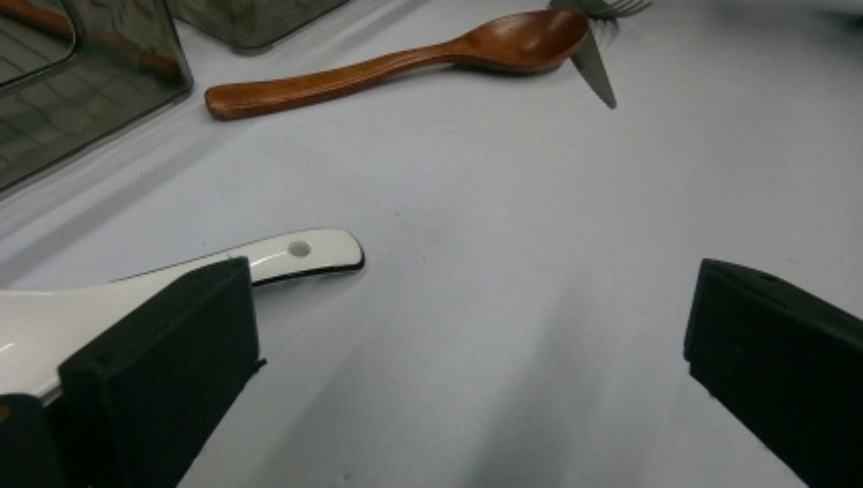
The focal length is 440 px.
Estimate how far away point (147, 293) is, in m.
0.107
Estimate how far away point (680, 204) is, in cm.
17.6
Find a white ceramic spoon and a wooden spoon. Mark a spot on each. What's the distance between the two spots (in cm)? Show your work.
White ceramic spoon: pixel (51, 320), depth ≈ 11.1 cm
Wooden spoon: pixel (526, 41), depth ≈ 20.8 cm
Offset across the image ≈ 18.3 cm
Depth offset = 20.8 - 11.1 = 9.7 cm
Straight-line distance = √(offset across the image² + depth offset²) = √(18.3² + 9.7²) = 20.7 cm
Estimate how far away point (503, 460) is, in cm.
11.2
